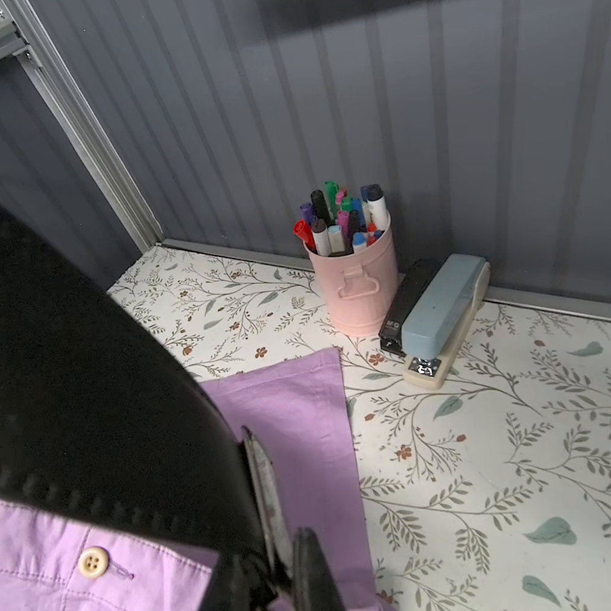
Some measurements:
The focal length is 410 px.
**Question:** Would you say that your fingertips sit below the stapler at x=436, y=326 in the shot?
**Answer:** yes

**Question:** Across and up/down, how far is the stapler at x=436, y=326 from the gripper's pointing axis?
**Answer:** 143 millimeters to the right and 81 millimeters down

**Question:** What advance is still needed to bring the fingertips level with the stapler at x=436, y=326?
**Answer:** 267 millimeters

